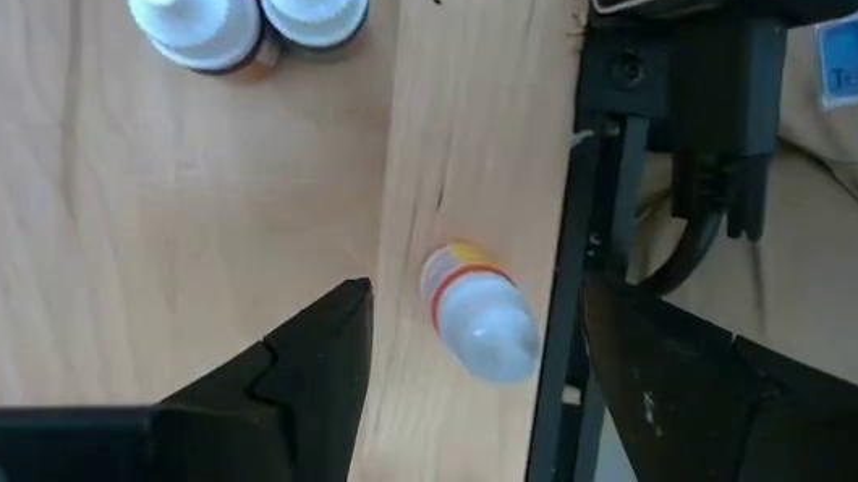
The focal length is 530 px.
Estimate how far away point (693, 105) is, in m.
0.102
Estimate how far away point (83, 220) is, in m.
0.114
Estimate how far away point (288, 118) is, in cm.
11.8
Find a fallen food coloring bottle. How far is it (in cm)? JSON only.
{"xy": [476, 316], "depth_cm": 9.2}
